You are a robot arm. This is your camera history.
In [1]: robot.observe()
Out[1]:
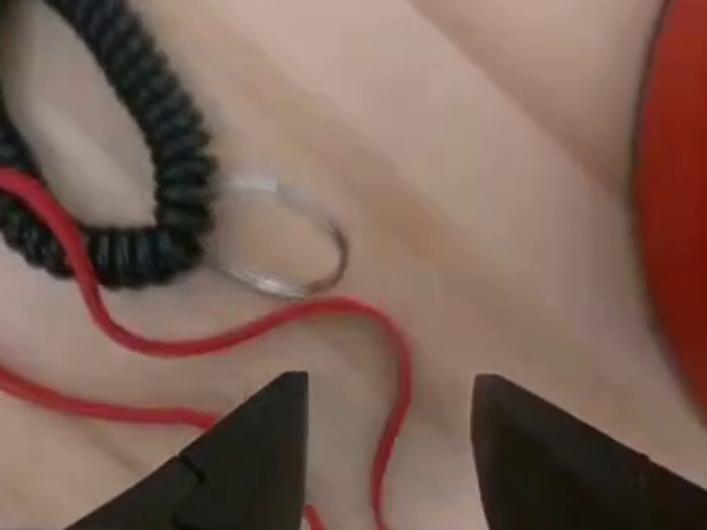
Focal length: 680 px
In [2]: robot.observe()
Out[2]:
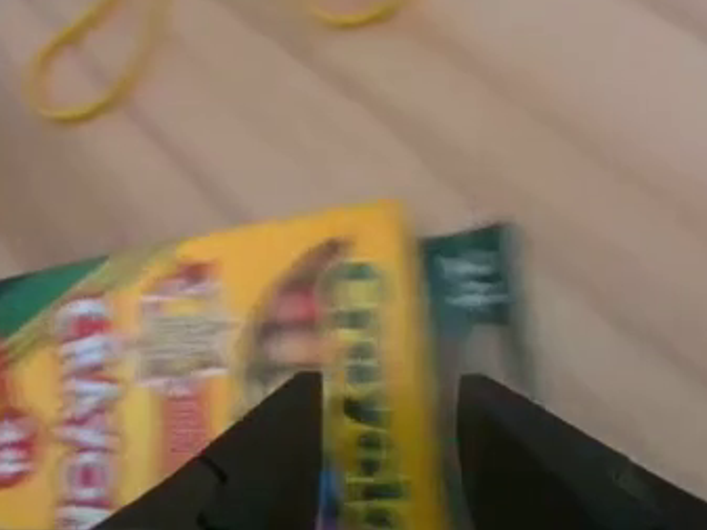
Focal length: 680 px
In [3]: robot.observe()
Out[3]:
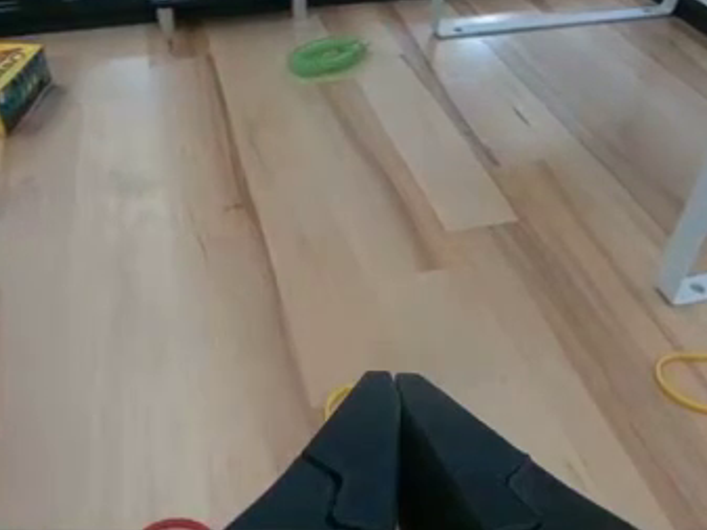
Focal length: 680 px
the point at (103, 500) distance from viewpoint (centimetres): 23.8
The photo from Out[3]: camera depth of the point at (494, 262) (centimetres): 34.0
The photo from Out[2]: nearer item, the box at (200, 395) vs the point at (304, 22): box at (200, 395)
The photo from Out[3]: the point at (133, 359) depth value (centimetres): 28.7
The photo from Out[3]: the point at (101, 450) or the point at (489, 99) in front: point at (101, 450)
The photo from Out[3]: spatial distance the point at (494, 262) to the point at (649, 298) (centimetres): 7.4
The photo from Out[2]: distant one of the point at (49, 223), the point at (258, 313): point at (49, 223)
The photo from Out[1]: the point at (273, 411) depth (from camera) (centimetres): 8.8
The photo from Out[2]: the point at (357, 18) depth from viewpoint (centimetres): 16.5
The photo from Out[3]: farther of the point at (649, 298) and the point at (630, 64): point at (630, 64)
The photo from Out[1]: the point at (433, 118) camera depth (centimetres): 10.9
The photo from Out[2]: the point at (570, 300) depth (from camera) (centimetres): 13.2
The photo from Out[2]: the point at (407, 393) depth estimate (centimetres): 11.0
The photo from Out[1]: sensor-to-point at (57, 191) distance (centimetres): 10.4
